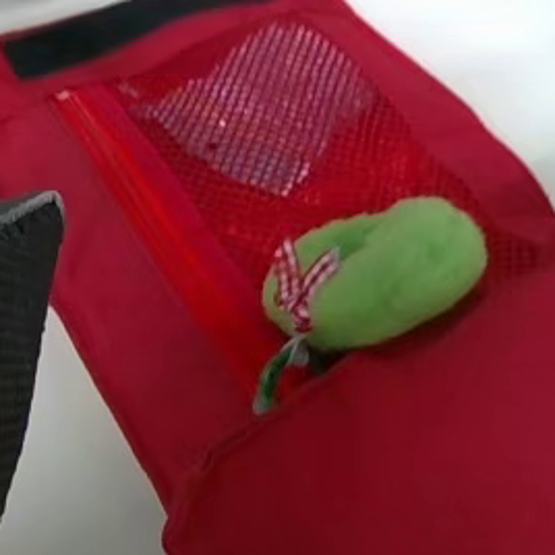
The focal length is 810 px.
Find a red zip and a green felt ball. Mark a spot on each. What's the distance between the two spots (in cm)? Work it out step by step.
Red zip: at (212, 303), depth ≈ 24.8 cm
Green felt ball: at (415, 255), depth ≈ 20.3 cm
Difference across the image ≈ 5.6 cm
Depth difference = 24.8 − 20.3 = 4.5 cm
Straight-line distance = √(difference across the image² + depth difference²) = √(5.6² + 4.5²) = 7.2 cm
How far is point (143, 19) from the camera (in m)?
0.344
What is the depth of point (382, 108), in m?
0.316
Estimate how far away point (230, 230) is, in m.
0.268
